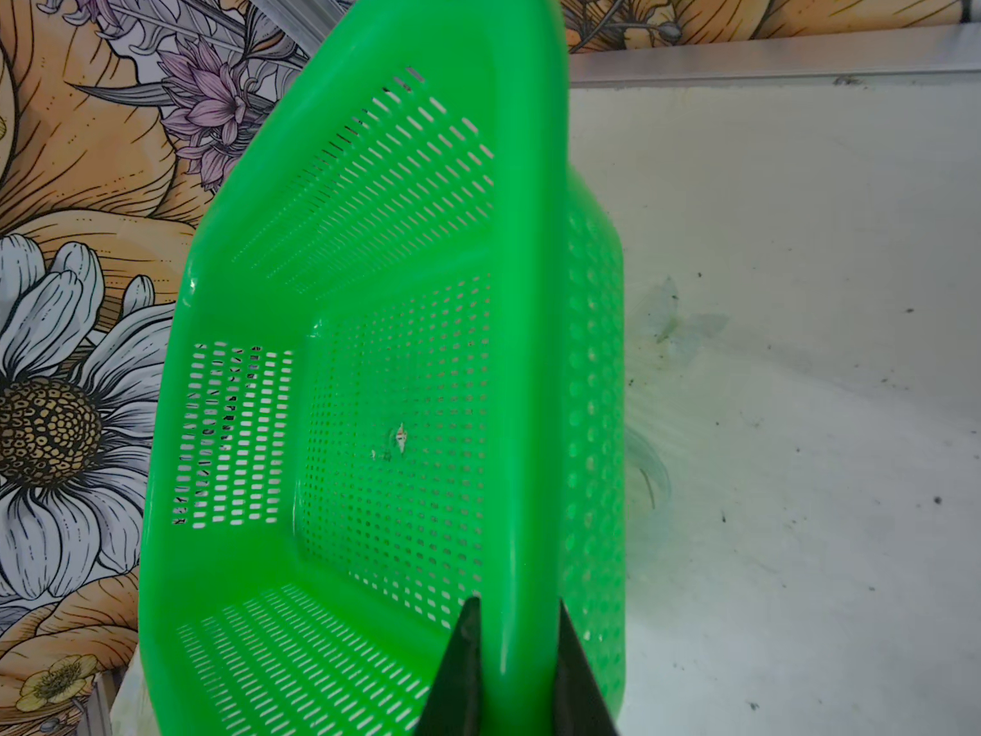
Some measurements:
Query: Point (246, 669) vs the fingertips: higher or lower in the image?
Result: lower
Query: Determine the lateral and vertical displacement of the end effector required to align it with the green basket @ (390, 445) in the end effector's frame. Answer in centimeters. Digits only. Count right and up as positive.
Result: [-7.3, -6.9]
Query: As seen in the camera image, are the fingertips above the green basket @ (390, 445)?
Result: no
